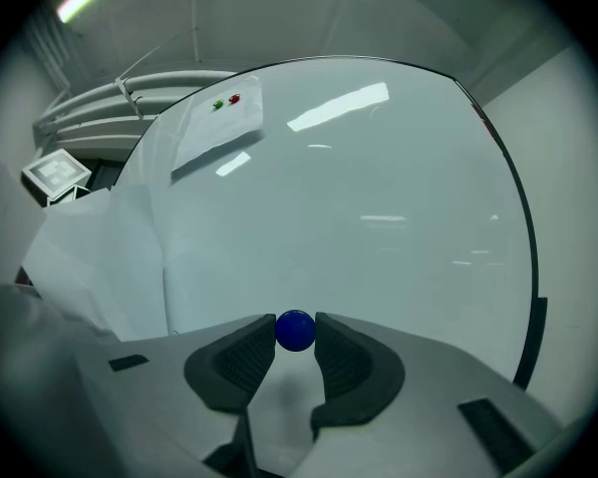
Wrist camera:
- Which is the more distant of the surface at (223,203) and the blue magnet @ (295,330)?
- the surface at (223,203)
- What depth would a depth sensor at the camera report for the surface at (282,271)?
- around 14.5 cm
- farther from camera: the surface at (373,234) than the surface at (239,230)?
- no
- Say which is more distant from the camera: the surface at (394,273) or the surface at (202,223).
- the surface at (202,223)
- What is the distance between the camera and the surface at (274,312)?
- around 13.7 cm
